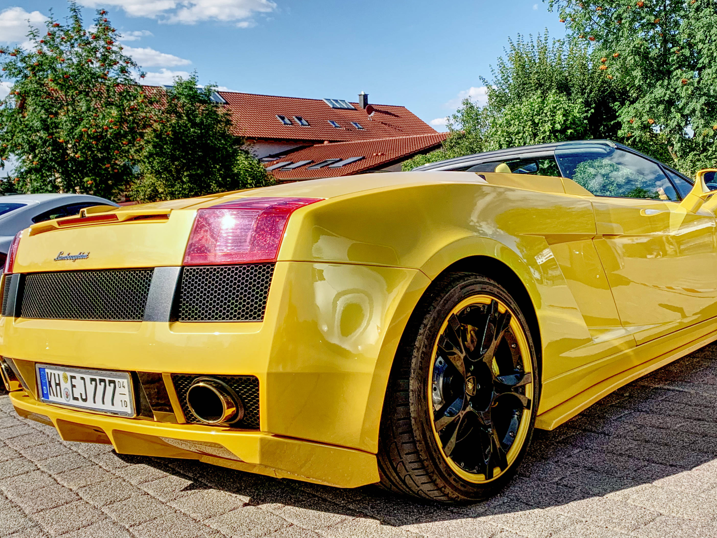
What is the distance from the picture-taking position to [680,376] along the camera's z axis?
3.92 meters

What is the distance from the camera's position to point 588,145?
12.0ft

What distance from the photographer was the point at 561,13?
62.1 feet

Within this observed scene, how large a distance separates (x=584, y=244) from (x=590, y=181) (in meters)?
0.65

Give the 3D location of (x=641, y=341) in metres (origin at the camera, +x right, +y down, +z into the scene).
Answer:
(1.35, 0.35, 3.26)

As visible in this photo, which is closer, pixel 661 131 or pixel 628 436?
pixel 628 436

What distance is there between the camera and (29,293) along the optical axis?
2.67 meters

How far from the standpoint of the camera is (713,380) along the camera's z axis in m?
3.76

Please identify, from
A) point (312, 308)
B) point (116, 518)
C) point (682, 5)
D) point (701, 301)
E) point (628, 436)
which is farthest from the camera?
point (682, 5)

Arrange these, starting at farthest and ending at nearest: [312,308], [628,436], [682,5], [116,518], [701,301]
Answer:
[682,5], [701,301], [628,436], [116,518], [312,308]

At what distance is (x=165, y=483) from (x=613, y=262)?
6.87 feet

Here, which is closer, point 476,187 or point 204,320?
point 204,320

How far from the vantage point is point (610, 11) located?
1812 centimetres

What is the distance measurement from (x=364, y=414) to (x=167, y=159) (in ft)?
85.5

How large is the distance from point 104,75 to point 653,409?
63.4 ft

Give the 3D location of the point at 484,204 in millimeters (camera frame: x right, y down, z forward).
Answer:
(455, -232, 2474)

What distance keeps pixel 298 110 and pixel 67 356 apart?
4999cm

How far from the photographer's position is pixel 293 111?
166 ft

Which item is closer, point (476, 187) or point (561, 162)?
point (476, 187)

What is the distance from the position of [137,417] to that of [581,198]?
78.2 inches

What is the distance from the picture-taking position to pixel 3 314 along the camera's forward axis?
2803mm

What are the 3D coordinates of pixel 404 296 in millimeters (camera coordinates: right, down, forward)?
(141, 84, 2111)

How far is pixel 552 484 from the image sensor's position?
249cm
